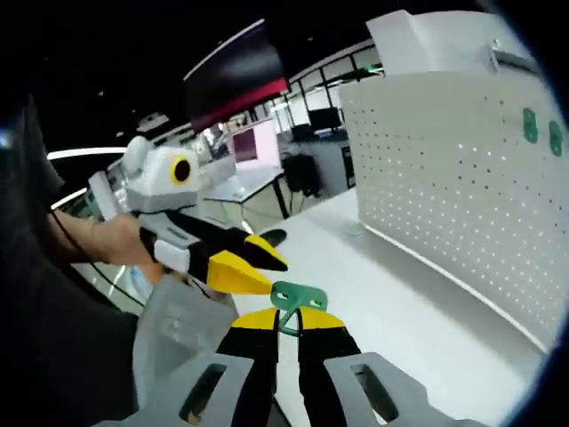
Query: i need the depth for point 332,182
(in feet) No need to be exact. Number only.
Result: 9
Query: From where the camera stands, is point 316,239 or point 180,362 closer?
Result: point 180,362
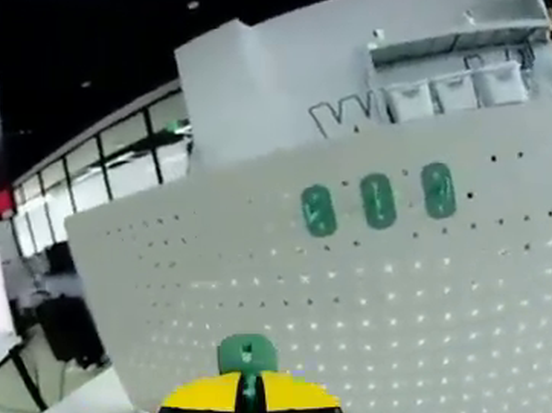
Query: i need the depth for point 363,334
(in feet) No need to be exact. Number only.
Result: 1
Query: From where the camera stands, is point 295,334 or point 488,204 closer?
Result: point 488,204
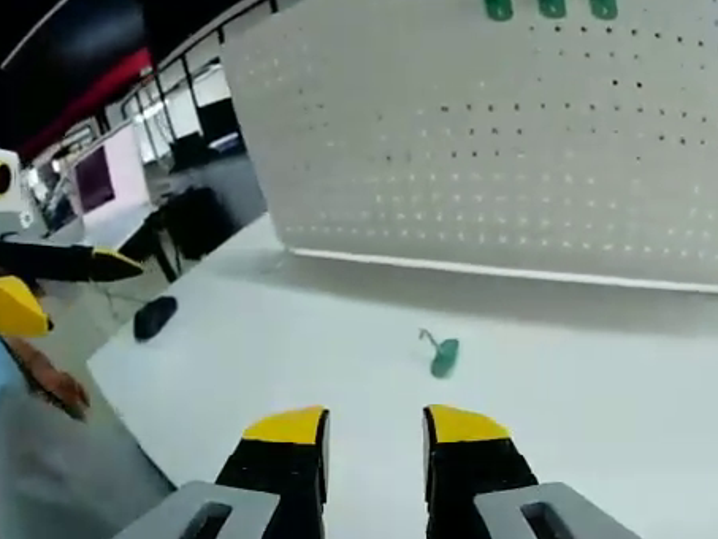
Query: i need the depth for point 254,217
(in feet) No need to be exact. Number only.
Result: 9
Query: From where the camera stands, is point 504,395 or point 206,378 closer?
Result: point 504,395
